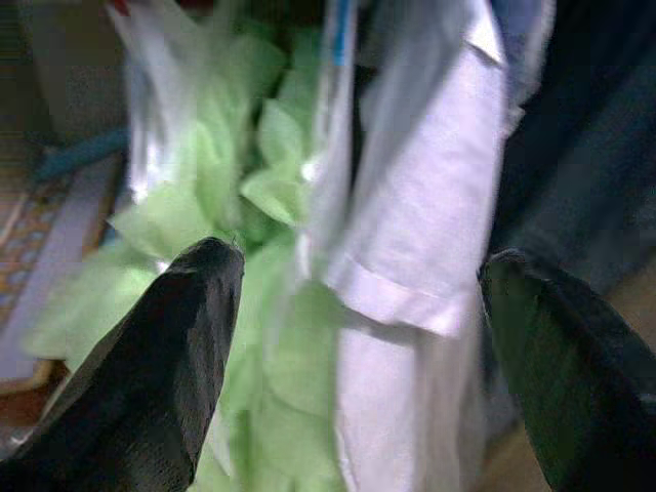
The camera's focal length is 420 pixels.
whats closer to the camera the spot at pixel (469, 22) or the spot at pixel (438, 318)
spot at pixel (469, 22)
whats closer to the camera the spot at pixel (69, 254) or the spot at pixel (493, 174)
spot at pixel (493, 174)
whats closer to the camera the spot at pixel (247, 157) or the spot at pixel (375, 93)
spot at pixel (375, 93)
